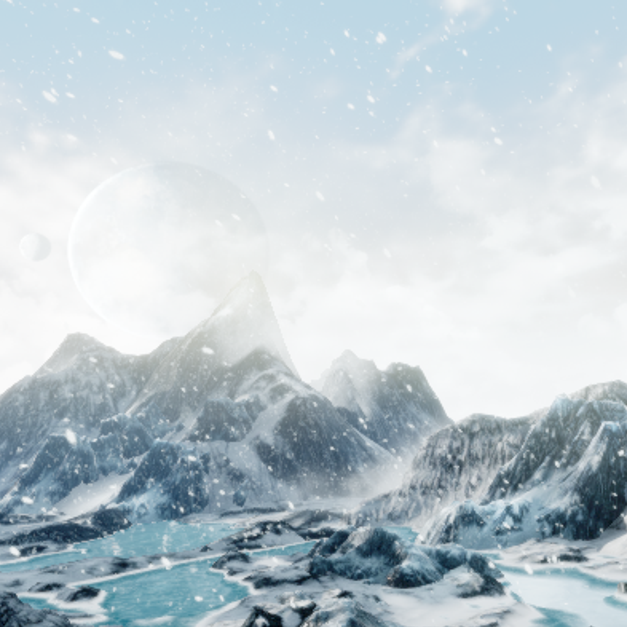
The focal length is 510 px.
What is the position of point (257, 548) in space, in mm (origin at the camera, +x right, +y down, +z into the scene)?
(-2172, 9090, 20218)

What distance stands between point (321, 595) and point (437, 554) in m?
3.85

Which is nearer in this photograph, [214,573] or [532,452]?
[214,573]

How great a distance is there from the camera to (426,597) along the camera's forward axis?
11.1m

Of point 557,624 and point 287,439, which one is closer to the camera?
point 557,624

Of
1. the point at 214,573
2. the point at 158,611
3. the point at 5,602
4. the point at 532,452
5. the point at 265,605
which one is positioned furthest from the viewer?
the point at 532,452

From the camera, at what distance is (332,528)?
2465 centimetres

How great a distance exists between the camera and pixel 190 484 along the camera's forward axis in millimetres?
41598

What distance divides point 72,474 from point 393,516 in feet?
116

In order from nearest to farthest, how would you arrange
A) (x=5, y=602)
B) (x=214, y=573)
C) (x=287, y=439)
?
(x=5, y=602)
(x=214, y=573)
(x=287, y=439)

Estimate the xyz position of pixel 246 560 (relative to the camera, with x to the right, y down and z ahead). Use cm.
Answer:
(-219, 808, 1707)

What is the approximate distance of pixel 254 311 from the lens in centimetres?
7758

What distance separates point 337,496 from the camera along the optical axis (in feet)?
148

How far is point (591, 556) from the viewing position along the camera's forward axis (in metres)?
14.8

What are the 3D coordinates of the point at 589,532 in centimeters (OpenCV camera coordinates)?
(893, 711, 1696)

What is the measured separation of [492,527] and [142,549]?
1632 centimetres

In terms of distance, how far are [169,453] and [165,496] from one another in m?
4.70

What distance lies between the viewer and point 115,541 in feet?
92.8

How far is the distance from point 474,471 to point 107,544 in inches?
761

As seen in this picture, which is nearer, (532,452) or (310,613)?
(310,613)

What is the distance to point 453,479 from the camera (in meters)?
26.5

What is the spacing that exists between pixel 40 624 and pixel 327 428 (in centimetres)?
4417

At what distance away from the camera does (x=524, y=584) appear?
13152 millimetres
